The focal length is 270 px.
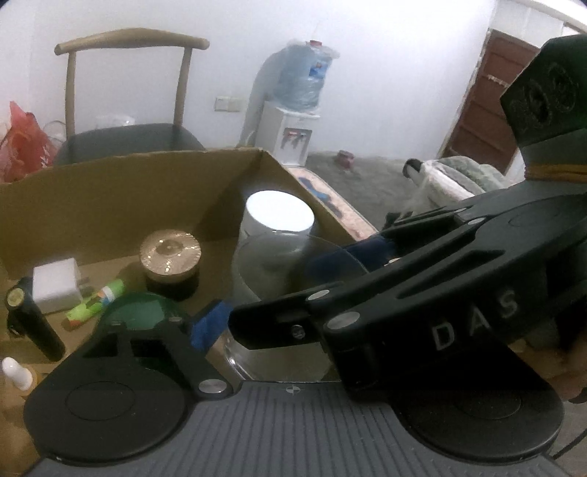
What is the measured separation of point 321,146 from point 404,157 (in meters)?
1.033

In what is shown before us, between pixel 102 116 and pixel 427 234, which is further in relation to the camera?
pixel 102 116

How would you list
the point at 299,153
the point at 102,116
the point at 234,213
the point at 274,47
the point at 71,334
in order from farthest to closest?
1. the point at 299,153
2. the point at 274,47
3. the point at 102,116
4. the point at 234,213
5. the point at 71,334

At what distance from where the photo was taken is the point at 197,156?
0.228 meters

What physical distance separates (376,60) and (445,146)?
153.2 cm

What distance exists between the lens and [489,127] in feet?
7.006

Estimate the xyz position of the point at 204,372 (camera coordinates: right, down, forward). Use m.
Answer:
(-0.026, 0.036, 0.068)

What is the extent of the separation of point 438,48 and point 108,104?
2.423 metres

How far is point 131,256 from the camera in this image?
24.6 cm

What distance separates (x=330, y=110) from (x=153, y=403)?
74.34 inches

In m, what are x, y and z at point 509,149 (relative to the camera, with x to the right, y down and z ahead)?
(2.151, -0.938, 2.030)

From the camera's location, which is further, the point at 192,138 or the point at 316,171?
the point at 316,171

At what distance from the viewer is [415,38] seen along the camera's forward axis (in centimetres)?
150.7

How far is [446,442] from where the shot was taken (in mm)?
39

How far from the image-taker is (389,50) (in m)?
1.517

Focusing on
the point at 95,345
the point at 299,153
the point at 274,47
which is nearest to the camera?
the point at 95,345

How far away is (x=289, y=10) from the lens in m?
1.100

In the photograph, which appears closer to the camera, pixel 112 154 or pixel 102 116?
pixel 112 154

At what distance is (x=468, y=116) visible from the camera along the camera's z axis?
2291 mm

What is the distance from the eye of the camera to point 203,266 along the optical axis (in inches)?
10.39

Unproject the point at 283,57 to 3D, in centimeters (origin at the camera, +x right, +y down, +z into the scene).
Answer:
(-7.0, -105.7, 131.0)

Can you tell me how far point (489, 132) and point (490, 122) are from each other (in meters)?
0.110

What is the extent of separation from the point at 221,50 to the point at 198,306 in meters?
1.427
